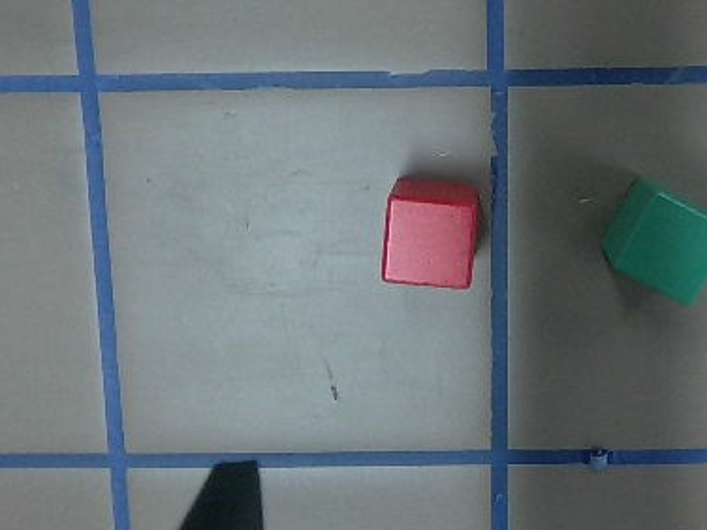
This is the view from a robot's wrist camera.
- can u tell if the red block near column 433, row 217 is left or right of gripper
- Left, as far as I can tell.
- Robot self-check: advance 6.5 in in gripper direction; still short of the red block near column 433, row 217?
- yes
